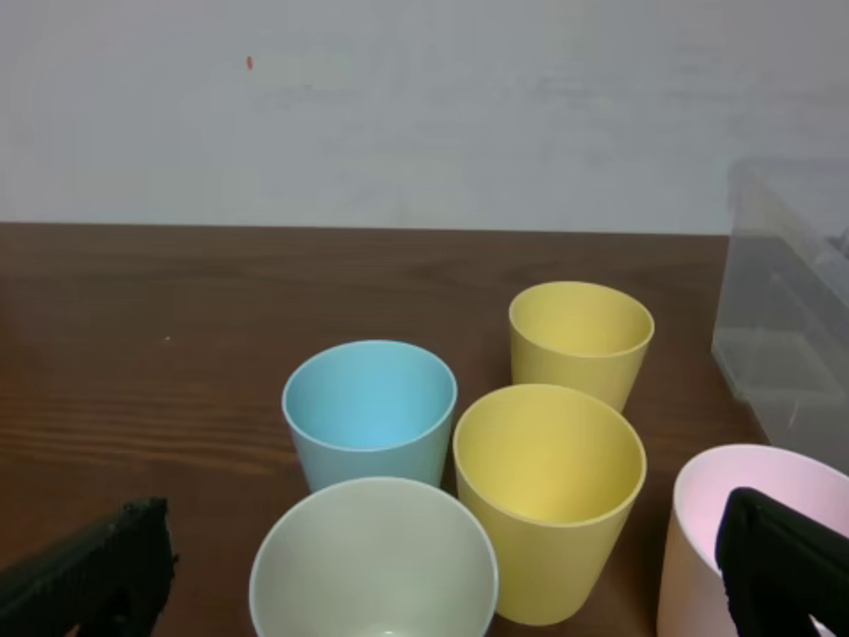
Relative to the end effector, the pink cup near x=761, y=468 falls on the right.
The approach-axis offset between the TCP and the pink cup near x=761, y=468 is 4.2 inches.
